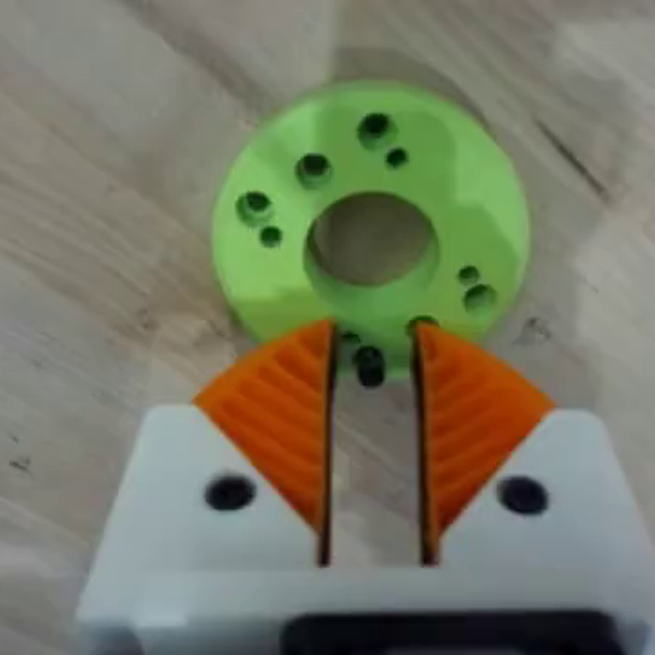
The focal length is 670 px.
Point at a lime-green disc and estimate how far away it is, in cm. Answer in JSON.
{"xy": [373, 137], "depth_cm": 19.6}
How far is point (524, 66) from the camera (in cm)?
17.9
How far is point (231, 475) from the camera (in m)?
0.12
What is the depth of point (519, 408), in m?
0.14
